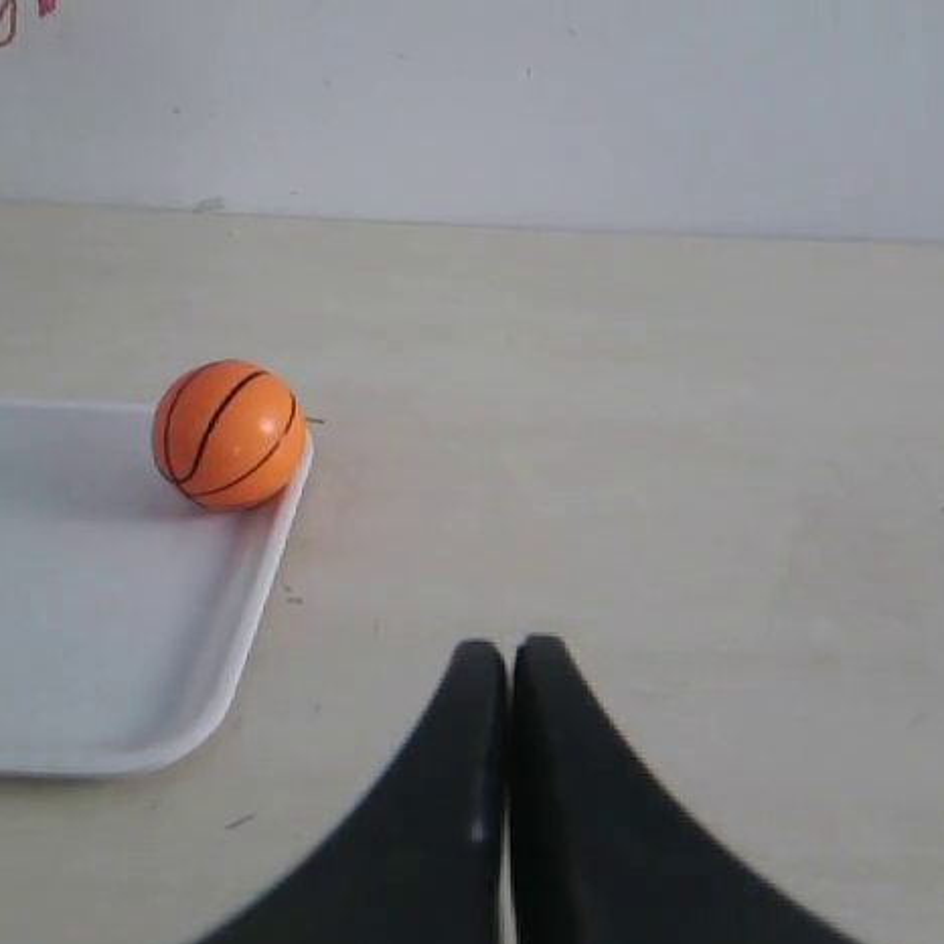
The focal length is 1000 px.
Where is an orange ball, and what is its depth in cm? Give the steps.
Pixel: (229, 434)
Opposite edges: (161, 401), (297, 469)
Span in the image = sqrt((297 - 161)^2 + (469 - 401)^2) = 152 px
Actual span ≈ 5.8 cm
Depth = focal length * actual span / span in the image = 1000 * 5.8 / 152 = 38.2 cm
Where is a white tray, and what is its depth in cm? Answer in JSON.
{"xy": [49, 750], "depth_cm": 32.0}
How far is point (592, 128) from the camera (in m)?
0.63
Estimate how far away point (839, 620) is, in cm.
38.1
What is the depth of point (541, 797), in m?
0.08
